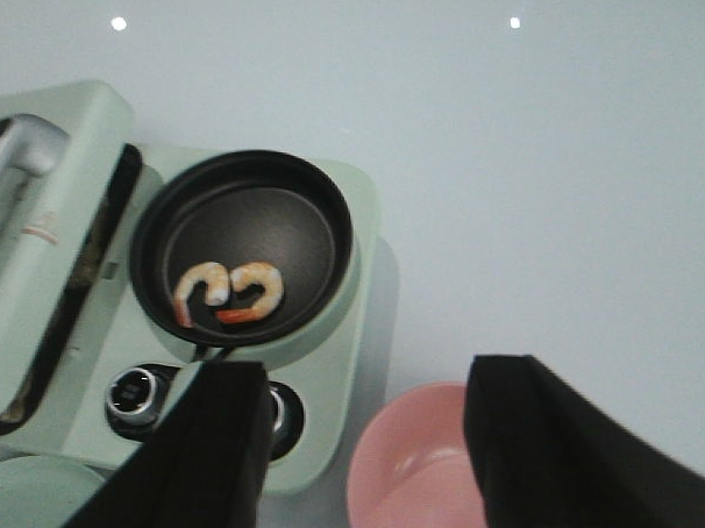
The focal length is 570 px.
Question: From where this photo was taken, how far away is the surface at column 258, row 19?
Answer: 66.0 cm

Question: what is distance of the surface at column 682, row 419 to the camera
Answer: 40.6 cm

Question: How much distance separates the camera from the surface at column 411, row 100?
Answer: 58.0 cm

Question: What is the distance between the camera and the surface at column 403, row 97?
Answer: 58.3 cm

Question: How far apart are the surface at column 285, row 220 and the surface at column 71, row 486 in real space, point to point?
Answer: 24.3 cm

Question: which of the surface at column 358, row 101 and the surface at column 71, row 486 does the camera see from farther away
Answer: the surface at column 358, row 101

Question: Is distance camera to the surface at column 285, row 220 smaller than 30 cm? Reply YES or NO.
Answer: NO

